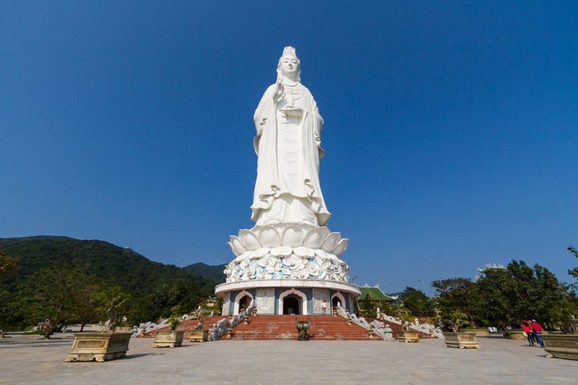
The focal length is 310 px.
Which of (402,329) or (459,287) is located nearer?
(402,329)

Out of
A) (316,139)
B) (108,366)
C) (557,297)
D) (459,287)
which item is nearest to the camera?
(108,366)

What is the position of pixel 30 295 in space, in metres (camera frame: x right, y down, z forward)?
(-14.65, 5.82, 17.56)

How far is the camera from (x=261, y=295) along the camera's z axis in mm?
19031

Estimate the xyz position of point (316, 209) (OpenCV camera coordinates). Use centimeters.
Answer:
(208, 124, 2317)

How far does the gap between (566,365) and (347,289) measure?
14.4m

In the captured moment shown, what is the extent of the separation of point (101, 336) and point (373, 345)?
893 cm

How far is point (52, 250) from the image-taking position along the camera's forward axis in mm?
55188

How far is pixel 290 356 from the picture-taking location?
762 centimetres

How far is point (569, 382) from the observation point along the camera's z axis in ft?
15.0

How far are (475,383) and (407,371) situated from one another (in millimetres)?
1238

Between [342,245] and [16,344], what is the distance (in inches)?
702

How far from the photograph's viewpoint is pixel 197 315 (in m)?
20.8

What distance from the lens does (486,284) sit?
2012 centimetres

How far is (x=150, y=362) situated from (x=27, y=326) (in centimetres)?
3344

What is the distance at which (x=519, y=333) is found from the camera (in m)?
17.3

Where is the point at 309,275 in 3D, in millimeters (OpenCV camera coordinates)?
(1299, 5240, 19531)

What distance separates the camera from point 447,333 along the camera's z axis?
11.4 meters

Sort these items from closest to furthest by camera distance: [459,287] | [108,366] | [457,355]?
1. [108,366]
2. [457,355]
3. [459,287]

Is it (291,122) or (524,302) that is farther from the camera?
(291,122)

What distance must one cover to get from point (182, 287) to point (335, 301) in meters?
25.7

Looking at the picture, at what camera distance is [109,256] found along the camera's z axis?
6347 centimetres
